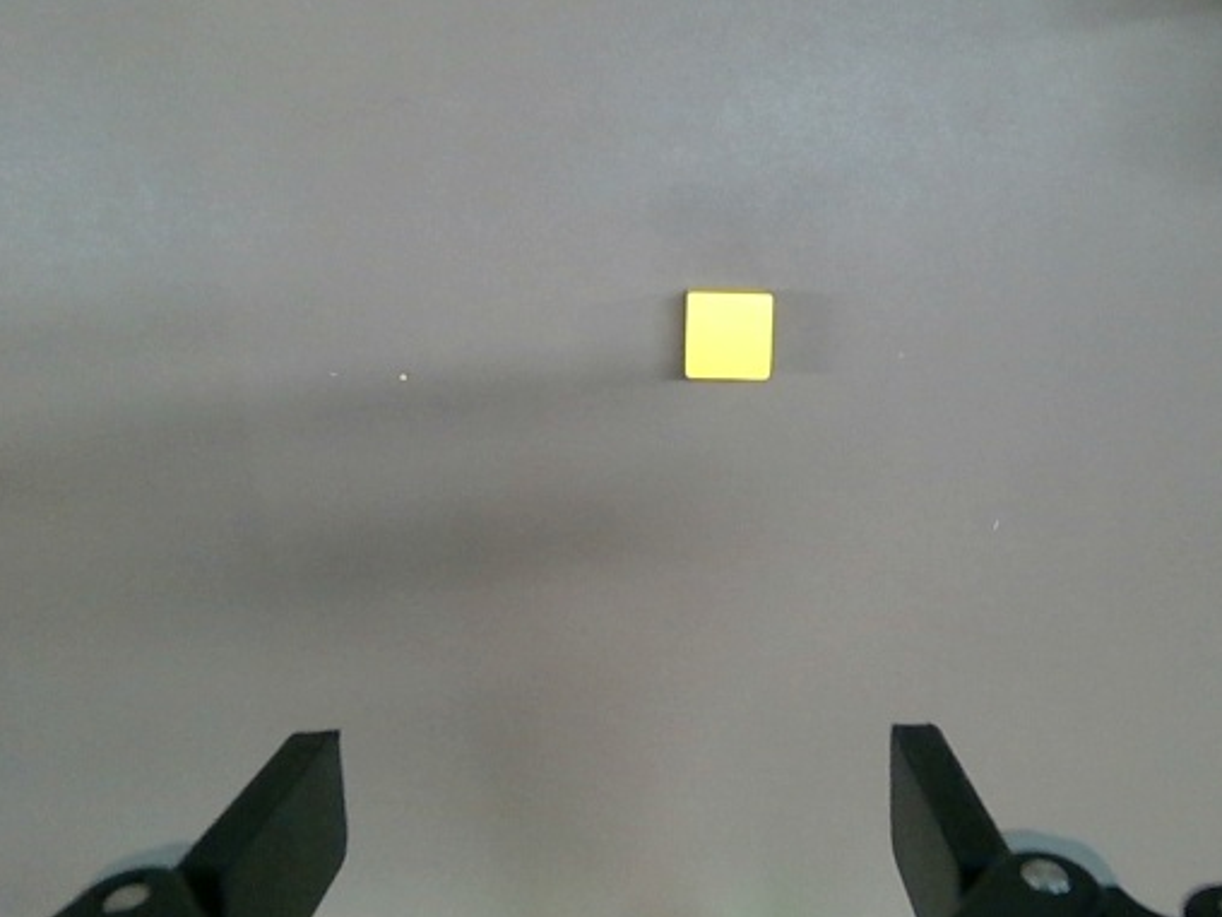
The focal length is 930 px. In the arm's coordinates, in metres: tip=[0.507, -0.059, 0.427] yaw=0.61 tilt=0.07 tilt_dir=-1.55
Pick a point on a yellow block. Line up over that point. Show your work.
Yellow block: pixel (727, 335)
Spot straight below the gripper: (681, 381)
Gap right in the image ≈ 0.028 m
Gap up in the image ≈ 0.033 m
Image right, in the arm's axes = (cos(yaw), sin(yaw)) = (cos(0.61), sin(0.61)) = (0.820, 0.573)
Image up, in the arm's axes = (-sin(yaw), cos(yaw)) = (-0.573, 0.820)
Move = gap right × image right + gap up × image up = 0.028 × (0.820, 0.573) + 0.033 × (-0.573, 0.820) = (0.004, 0.043) m
Goal = tip + move = (0.507, -0.059) + (0.004, 0.043) = (0.511, -0.016) m
Distance to move = √(0.004² + 0.043²) = 0.043 m
Lined up before the move (within 0.02 m)? 0.043 ≥ 0.02, so no
